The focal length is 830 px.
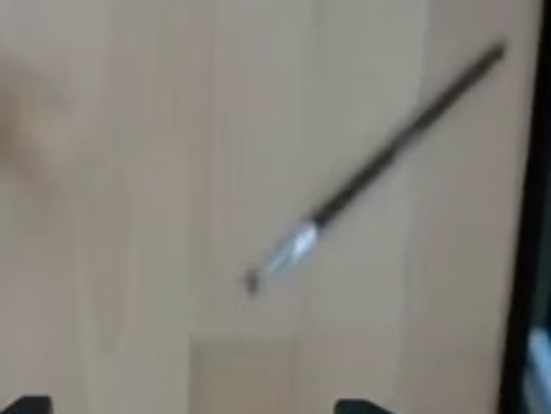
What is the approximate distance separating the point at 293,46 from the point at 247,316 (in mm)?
111

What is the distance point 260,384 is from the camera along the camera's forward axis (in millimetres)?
358

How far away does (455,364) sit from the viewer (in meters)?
0.382

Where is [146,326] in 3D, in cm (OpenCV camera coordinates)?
(-5.5, 5.0, 34.0)

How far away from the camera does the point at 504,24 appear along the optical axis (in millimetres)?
361

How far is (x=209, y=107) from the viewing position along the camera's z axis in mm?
334

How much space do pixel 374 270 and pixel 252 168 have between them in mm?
70

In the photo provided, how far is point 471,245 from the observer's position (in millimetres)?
374

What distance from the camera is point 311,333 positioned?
360 mm

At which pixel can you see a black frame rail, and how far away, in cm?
(539, 204), 37.9 cm

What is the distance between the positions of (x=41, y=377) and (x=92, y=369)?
0.86 inches

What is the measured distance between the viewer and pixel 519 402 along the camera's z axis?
39.1cm

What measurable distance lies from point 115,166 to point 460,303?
0.163 metres

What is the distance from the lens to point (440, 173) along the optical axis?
36.4cm

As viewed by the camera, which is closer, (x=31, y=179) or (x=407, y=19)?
(x=31, y=179)

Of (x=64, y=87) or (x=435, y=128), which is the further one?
(x=435, y=128)

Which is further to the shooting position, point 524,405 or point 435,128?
point 524,405

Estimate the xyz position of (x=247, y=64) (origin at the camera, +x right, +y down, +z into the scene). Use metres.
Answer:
(-0.013, -0.055, 0.335)
